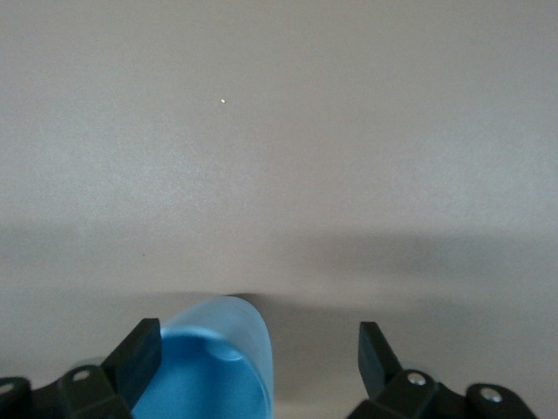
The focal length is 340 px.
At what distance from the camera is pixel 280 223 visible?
260mm

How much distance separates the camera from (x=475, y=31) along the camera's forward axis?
0.852 feet

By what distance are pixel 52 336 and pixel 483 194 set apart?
0.35 m

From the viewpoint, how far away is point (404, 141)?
26.0 cm

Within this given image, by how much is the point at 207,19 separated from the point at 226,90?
0.06 meters

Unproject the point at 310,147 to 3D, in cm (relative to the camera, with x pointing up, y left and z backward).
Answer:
(5.1, -2.2, -26.0)

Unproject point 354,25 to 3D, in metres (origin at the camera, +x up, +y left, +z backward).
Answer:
(0.145, -0.056, -0.260)

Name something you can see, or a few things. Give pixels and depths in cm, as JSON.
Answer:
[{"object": "light-blue cup", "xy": [208, 361], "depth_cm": 24.8}]

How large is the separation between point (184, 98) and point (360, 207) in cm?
16.0

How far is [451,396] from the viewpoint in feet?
0.35

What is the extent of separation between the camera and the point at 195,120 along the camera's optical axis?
0.856 ft

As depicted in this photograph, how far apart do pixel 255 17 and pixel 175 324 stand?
0.760ft

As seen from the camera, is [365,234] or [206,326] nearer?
[206,326]

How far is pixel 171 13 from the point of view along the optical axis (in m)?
0.26

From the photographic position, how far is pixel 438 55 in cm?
26.0

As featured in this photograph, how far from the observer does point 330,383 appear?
0.851ft

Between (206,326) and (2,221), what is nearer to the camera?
(206,326)
